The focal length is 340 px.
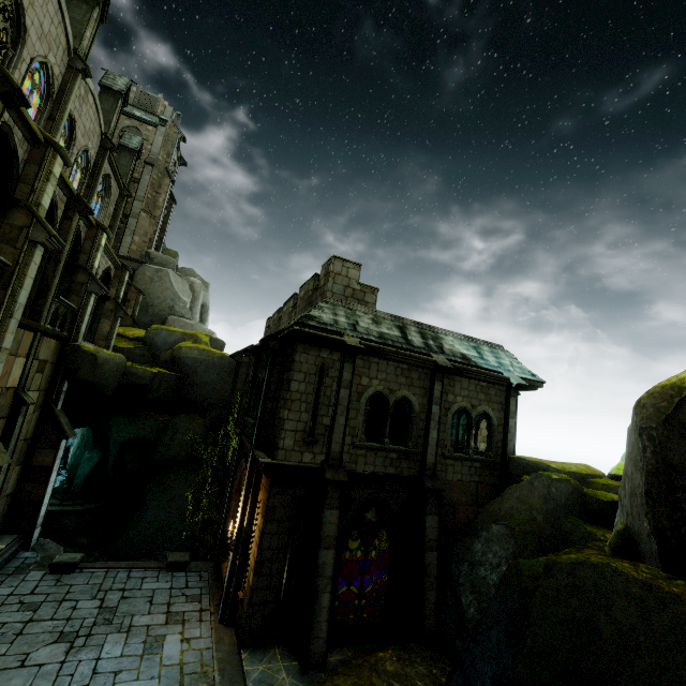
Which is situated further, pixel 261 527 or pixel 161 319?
pixel 161 319

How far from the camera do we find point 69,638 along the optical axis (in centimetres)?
973

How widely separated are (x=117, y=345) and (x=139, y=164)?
19.6 metres

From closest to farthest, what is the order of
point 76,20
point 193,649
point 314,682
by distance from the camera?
point 314,682 < point 193,649 < point 76,20

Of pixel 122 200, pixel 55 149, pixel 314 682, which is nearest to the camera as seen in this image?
pixel 314 682

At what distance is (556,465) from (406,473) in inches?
224

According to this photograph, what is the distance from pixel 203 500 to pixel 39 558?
6763 millimetres

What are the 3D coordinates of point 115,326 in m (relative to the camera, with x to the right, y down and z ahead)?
(-14.13, -1.03, 21.28)

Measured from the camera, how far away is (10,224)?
10141 mm

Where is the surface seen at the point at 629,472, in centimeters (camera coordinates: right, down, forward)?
(514, 232, 615)

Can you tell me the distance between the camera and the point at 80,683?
839cm

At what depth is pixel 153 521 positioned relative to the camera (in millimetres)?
18391

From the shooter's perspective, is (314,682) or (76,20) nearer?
(314,682)

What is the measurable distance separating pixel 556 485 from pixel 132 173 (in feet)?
117

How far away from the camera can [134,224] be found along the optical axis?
1192 inches

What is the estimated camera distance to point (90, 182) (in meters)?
21.6

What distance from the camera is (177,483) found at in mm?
19328

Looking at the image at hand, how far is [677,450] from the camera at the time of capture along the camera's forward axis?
17.6ft

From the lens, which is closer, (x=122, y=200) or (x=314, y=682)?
(x=314, y=682)

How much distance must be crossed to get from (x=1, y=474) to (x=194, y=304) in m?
24.9

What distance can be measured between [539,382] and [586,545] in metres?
9.67

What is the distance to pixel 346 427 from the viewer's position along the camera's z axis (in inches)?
456

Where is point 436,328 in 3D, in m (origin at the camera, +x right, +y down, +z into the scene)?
(4.17, -0.64, 15.26)
